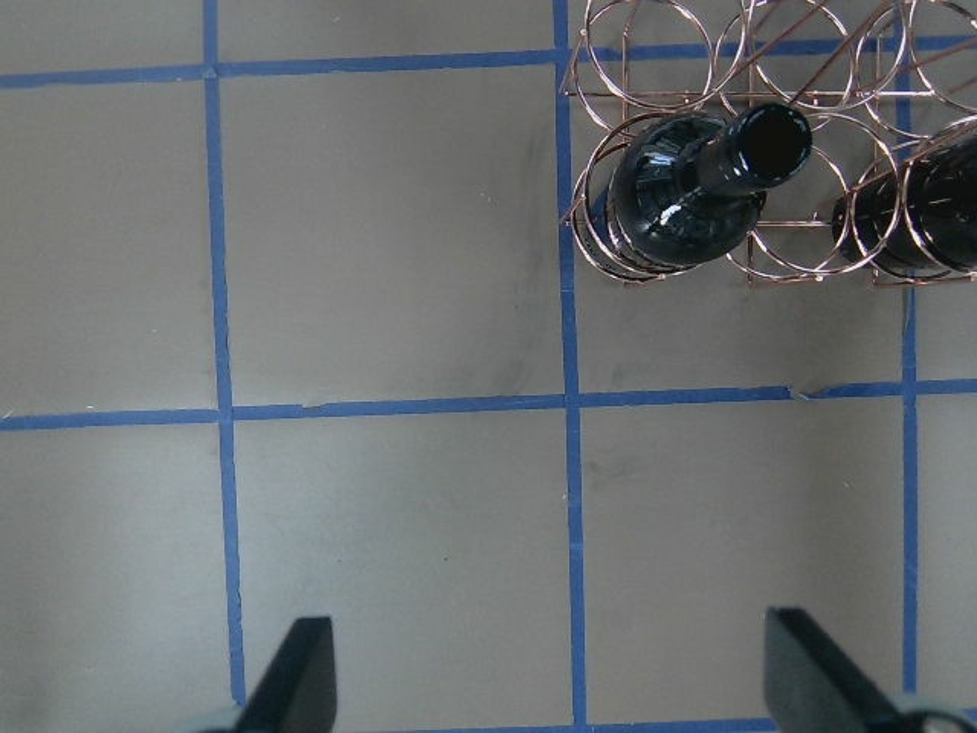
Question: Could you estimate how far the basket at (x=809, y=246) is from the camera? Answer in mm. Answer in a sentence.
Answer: It's about 491 millimeters away.

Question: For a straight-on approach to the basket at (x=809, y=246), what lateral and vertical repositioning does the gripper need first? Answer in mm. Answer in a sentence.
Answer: 208 millimeters right and 111 millimeters up should do it.

